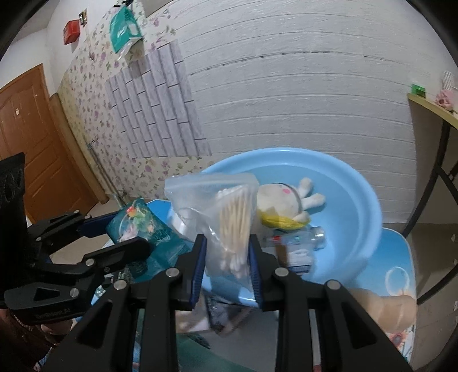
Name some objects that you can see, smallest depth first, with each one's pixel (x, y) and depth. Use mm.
1. clear plastic bottle: [294, 250], 169 mm
2. blue plastic basin: [350, 217], 180 mm
3. white plush toy: [283, 206], 217 mm

